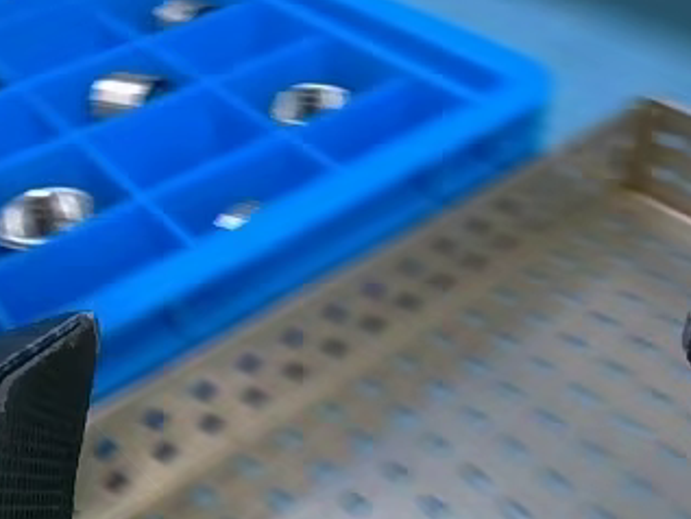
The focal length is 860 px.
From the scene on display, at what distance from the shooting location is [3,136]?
1.067 ft

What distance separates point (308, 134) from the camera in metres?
0.299

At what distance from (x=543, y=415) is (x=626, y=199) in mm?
106

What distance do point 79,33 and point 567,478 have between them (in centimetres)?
28.3

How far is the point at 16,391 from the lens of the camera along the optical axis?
76 millimetres

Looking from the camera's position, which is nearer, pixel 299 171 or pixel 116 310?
pixel 116 310

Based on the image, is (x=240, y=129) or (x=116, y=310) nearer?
(x=116, y=310)

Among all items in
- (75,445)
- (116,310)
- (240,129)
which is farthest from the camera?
(240,129)

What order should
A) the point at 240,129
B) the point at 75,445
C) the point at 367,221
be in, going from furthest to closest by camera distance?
the point at 240,129 → the point at 367,221 → the point at 75,445

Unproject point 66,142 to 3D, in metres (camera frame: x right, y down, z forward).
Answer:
(-0.098, -0.041, 0.296)

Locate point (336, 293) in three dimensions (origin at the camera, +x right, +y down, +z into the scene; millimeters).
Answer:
(-3, 10, 241)

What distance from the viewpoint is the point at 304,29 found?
35.9 cm

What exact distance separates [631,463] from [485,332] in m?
0.059

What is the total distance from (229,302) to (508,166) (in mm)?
111

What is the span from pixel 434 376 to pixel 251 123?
116 millimetres

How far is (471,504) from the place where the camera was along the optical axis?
22.8 centimetres

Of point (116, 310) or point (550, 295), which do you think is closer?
point (116, 310)

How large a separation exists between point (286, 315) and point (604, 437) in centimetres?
9.5

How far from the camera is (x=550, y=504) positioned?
22.7cm

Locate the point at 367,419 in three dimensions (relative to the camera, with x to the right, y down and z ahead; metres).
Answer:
(0.006, 0.046, 0.249)

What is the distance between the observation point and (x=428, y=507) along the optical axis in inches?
8.94

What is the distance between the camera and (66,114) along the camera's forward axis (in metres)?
0.336

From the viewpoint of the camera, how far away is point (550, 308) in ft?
0.923
